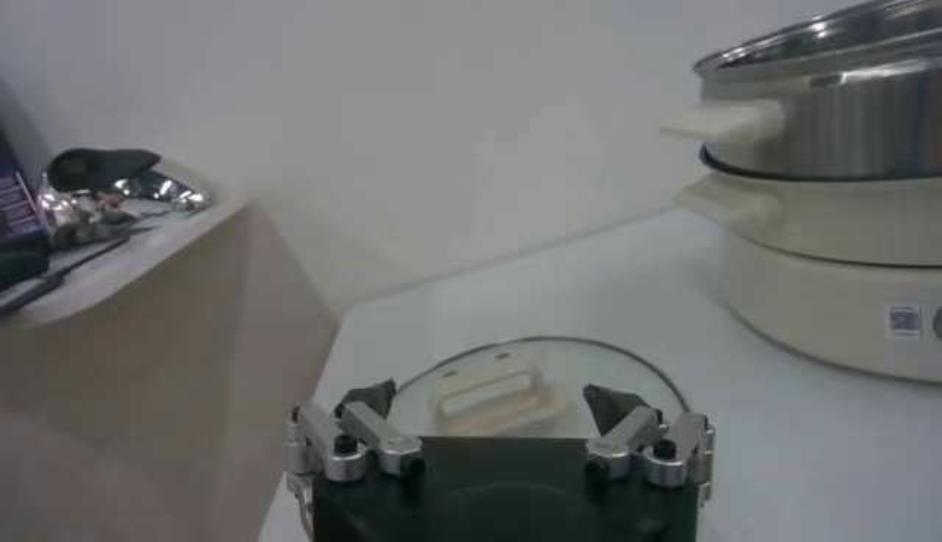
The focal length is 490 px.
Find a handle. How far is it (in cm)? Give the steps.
Pixel: (746, 121)
Opposite edges: (671, 122), (785, 122)
Size in the image = 785 − 671 = 114 px
Physical size ≈ 7.3 cm
Depth = focal length × physical size ÷ size in the image = 490 × 7.3 ÷ 114 = 31.4 cm
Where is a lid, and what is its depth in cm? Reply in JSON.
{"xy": [502, 391], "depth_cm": 35.5}
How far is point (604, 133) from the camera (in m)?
0.66
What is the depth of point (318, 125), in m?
0.63
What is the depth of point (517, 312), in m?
0.56
